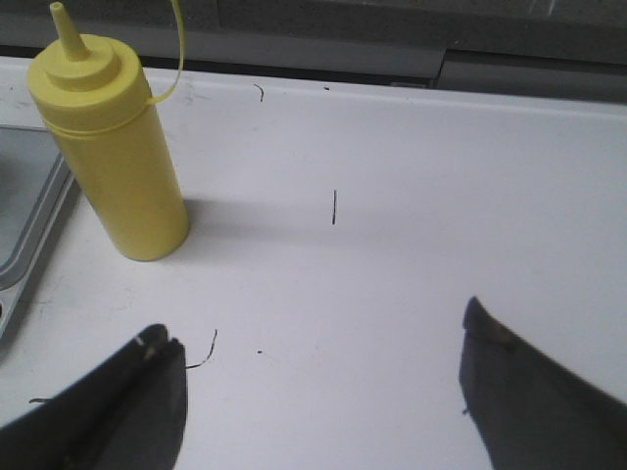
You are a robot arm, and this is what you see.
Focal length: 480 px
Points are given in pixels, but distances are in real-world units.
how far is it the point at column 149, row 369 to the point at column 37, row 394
Roughly 29.1 cm.
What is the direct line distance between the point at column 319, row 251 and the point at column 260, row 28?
Roughly 22.8 cm.
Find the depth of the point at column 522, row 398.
Roughly 8.5 cm.
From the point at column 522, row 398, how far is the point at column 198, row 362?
Roughly 29.3 cm.
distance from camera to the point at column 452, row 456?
Roughly 31.8 cm.
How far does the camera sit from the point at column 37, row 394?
Roughly 32.7 cm.
